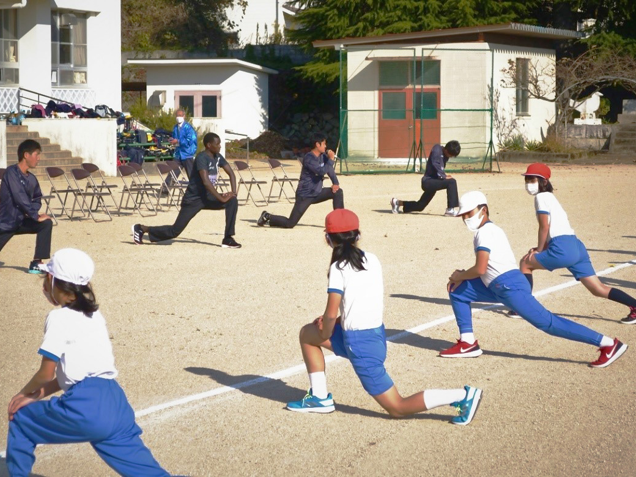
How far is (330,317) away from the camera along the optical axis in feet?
16.8

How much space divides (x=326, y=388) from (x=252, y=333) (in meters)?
2.15

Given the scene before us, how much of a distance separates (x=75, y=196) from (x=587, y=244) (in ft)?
27.5

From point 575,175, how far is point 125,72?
21.6 meters

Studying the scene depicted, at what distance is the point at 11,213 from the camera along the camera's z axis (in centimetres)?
1034

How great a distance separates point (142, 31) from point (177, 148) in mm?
29176

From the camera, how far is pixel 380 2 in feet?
108

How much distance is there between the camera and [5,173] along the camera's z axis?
10.2 meters

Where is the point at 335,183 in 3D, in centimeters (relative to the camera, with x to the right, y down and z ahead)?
(26, -83, 1395)

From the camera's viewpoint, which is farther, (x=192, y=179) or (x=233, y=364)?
(x=192, y=179)

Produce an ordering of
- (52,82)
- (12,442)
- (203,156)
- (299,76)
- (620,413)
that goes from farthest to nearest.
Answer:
(299,76) → (52,82) → (203,156) → (620,413) → (12,442)

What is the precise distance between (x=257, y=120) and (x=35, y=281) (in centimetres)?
2691

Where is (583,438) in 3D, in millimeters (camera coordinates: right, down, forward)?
(1489, 1121, 5160)

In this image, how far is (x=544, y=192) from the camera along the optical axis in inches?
308

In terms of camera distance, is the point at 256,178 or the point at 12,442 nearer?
the point at 12,442

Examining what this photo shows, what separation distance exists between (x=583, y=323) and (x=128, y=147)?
20.3m

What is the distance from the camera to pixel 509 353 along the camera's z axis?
23.2 ft

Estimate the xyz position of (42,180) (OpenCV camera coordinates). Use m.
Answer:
(-6.65, -1.40, 22.36)

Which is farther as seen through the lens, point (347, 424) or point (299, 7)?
point (299, 7)

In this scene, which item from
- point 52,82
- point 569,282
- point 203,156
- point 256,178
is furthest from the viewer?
point 52,82

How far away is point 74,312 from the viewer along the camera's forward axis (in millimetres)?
4012

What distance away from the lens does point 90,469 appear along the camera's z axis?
4.81 m

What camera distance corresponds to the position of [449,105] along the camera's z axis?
94.9 ft
